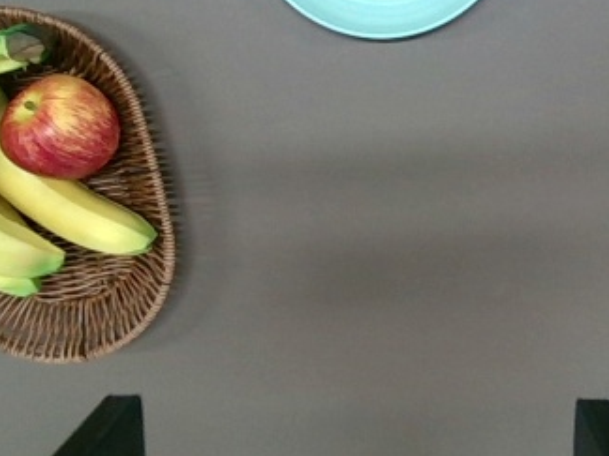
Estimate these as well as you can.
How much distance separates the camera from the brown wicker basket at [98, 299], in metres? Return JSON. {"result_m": 0.578}
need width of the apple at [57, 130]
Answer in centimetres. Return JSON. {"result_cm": 7.5}
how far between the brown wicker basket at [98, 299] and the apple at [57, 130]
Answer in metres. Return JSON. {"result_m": 0.153}
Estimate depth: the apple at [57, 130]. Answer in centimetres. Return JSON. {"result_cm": 50.4}
